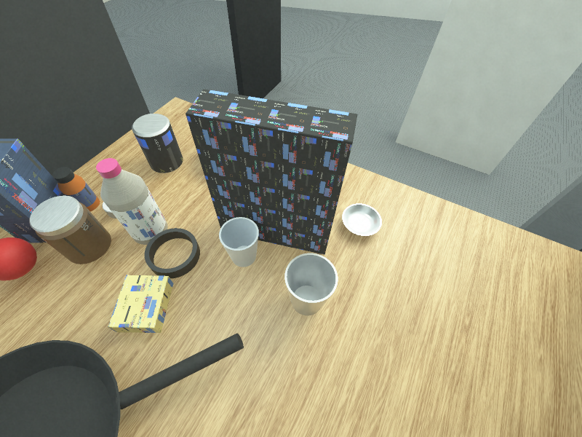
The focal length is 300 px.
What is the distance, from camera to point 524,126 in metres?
1.375

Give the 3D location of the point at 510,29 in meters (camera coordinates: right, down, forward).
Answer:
(0.855, -0.736, 1.156)

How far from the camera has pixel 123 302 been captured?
0.469m

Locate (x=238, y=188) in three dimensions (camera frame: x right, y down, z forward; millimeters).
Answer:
(-80, -47, 459)

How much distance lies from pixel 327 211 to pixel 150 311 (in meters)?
0.316

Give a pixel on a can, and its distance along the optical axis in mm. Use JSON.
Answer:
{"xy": [158, 143], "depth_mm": 602}

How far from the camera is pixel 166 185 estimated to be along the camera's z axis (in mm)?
652

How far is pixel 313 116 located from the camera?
36.6 centimetres

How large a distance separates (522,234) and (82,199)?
2.882 feet

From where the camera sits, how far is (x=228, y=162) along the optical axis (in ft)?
1.365

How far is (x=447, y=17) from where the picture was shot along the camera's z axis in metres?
1.224

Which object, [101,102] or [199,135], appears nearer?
[199,135]

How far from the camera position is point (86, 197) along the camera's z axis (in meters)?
0.581

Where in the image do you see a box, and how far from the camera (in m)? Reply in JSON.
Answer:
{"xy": [273, 164], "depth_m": 0.399}

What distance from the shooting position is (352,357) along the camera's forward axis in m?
0.460

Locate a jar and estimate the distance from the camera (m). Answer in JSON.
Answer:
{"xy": [70, 229], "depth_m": 0.471}

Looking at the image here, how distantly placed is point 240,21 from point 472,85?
115.2cm

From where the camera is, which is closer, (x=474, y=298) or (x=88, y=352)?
(x=88, y=352)

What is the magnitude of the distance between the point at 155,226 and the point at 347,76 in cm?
206.0

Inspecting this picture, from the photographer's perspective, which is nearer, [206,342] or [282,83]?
[206,342]

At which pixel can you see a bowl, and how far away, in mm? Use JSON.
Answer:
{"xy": [361, 219], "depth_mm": 607}
